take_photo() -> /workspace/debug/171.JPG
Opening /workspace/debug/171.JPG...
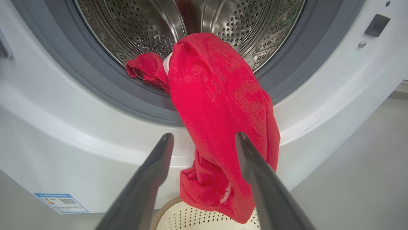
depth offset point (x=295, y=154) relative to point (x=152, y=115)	0.07 metres.
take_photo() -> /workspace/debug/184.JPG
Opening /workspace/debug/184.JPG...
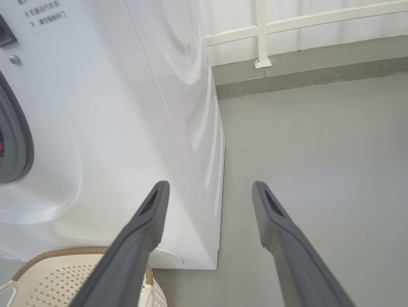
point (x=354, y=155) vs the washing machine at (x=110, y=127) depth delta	0.40 metres.
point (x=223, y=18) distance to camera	1.02 metres.
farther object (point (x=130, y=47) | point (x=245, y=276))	Point (x=245, y=276).
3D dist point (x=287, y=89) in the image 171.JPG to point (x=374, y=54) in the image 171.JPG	0.11 metres.
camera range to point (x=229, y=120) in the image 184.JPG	0.88 metres.
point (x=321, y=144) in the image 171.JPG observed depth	0.29 metres.
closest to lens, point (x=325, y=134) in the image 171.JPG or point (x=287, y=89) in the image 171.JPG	Point (x=287, y=89) in the image 171.JPG.
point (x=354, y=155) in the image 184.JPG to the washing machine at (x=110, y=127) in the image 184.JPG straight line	0.66 metres.
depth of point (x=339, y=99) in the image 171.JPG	0.23 metres.
